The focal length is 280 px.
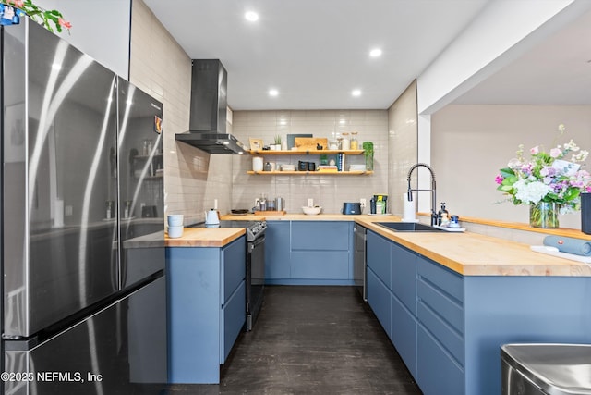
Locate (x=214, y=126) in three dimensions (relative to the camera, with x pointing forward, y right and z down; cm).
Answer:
(273, -80, -70)

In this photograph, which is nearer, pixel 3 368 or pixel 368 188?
pixel 3 368

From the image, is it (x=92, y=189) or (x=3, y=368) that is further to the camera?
(x=92, y=189)

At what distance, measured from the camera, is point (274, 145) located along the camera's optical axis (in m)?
4.16

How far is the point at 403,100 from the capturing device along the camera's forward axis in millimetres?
3627

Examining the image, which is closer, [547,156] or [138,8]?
[547,156]

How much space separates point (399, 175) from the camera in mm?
3740

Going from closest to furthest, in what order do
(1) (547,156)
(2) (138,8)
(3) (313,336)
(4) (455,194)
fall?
(1) (547,156) < (2) (138,8) < (3) (313,336) < (4) (455,194)

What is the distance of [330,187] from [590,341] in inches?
133

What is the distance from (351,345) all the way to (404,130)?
2627mm

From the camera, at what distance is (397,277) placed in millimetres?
1966

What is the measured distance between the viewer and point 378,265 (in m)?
2.51

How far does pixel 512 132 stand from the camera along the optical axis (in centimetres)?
412

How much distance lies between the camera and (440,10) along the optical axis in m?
1.98

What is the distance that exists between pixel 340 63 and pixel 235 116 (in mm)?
2131

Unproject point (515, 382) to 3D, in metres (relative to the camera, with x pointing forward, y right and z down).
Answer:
(0.93, 0.74, 0.62)

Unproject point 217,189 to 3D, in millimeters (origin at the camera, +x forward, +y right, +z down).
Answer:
(3619, -1020, -109)

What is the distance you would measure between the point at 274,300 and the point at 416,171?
2.23 meters

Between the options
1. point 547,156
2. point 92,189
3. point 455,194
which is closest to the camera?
point 92,189

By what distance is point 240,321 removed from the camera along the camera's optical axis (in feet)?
7.42

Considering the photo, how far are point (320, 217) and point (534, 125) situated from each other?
352 centimetres

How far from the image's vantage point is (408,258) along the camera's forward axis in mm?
1749

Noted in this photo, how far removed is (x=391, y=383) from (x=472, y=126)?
149 inches
